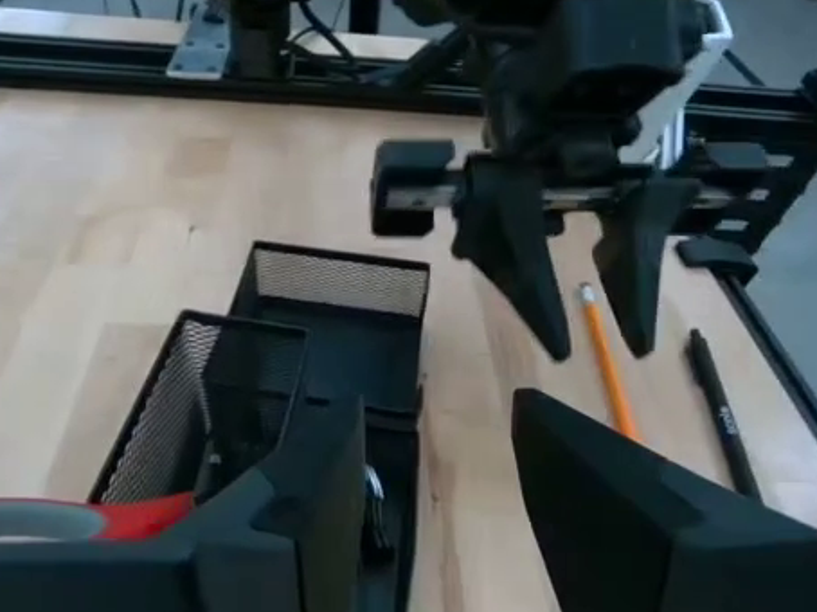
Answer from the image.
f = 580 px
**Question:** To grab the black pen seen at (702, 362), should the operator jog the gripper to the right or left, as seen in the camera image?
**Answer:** right

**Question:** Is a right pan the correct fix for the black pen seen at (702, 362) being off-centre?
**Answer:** yes

